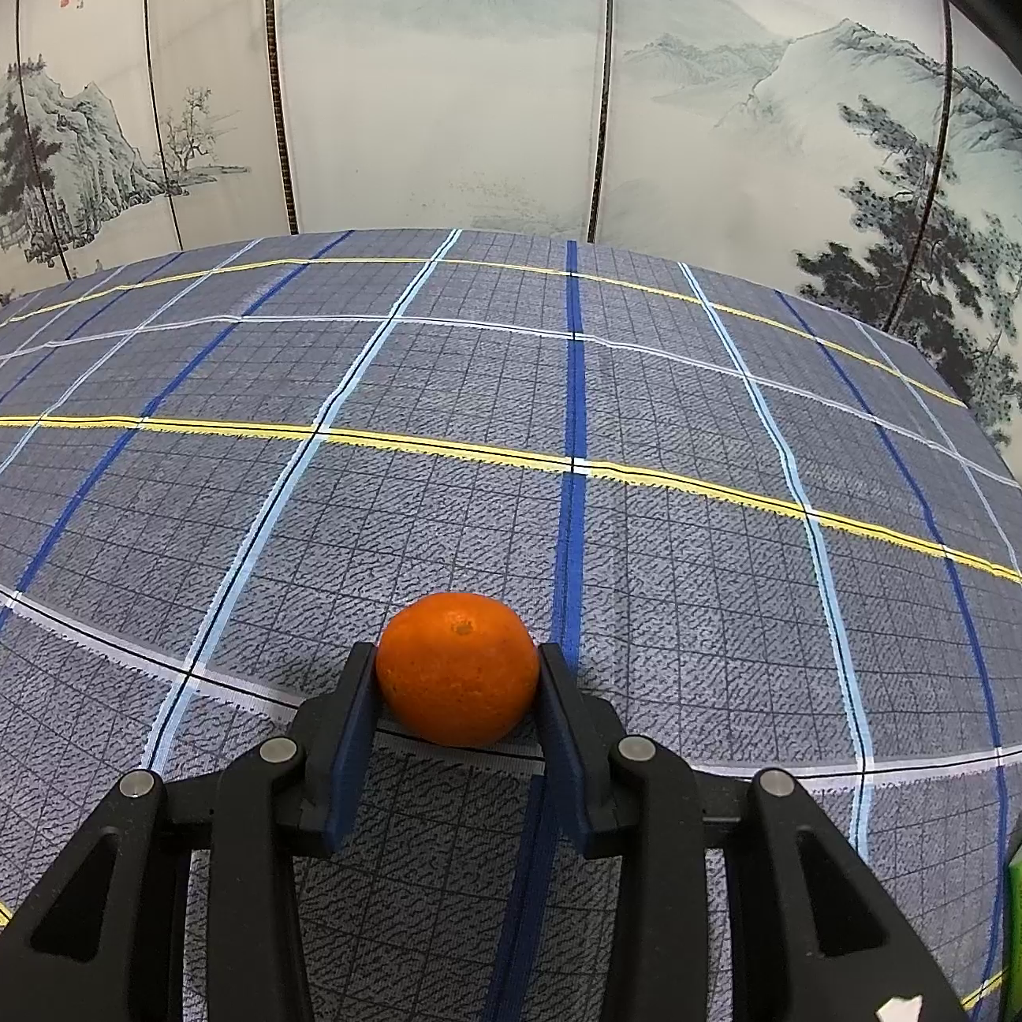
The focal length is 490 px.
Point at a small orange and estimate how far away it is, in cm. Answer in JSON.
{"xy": [458, 671], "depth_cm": 9.6}
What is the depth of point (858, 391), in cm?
23.5
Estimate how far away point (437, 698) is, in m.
0.096
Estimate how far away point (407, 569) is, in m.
0.148
